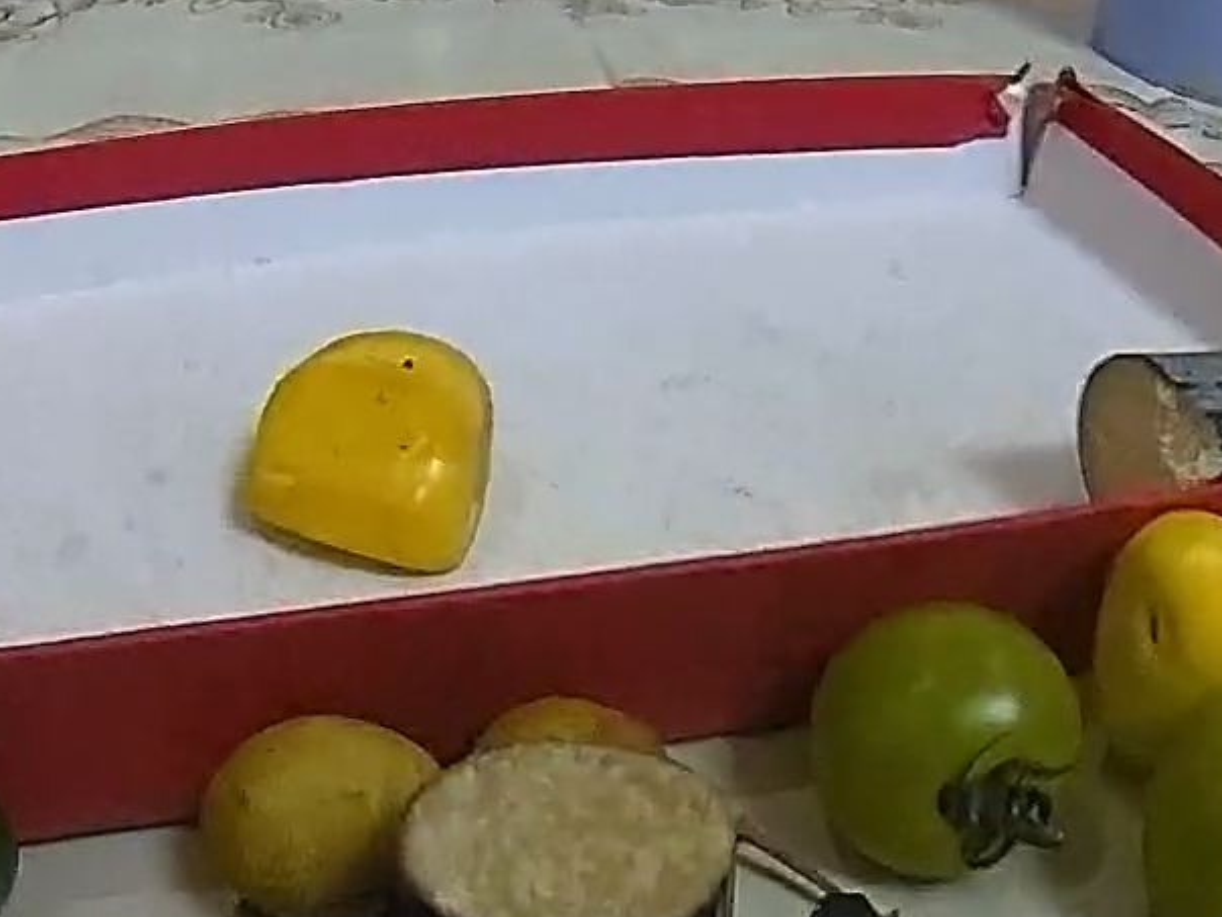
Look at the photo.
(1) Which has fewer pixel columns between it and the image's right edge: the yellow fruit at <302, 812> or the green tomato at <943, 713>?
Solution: the green tomato
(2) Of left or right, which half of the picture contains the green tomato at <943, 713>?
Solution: right
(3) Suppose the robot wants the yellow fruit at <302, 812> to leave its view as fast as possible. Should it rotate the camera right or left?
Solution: right
